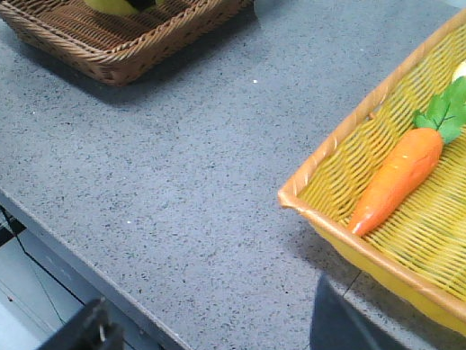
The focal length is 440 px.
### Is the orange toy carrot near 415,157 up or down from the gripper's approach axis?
down

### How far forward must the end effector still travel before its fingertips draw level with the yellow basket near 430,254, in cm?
22.9

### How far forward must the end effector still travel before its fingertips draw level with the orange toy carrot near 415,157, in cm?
27.7

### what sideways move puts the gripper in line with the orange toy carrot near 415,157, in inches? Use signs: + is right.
+6.9

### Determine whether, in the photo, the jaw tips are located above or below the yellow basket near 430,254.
below

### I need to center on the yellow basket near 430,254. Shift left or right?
right

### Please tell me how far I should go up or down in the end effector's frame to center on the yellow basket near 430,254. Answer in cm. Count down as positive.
+9.3

